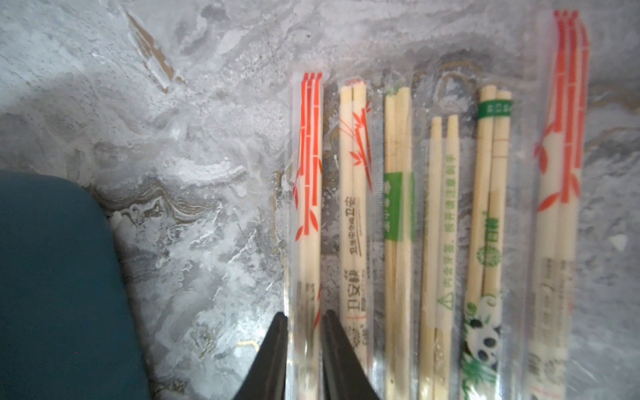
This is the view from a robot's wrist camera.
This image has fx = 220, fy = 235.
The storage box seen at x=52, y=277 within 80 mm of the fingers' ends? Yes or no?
no
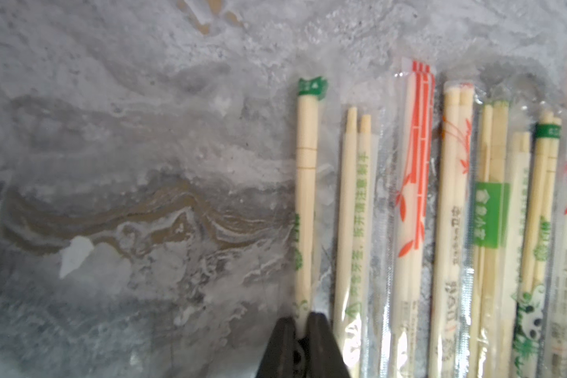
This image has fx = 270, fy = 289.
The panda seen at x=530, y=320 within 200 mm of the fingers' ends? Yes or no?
yes
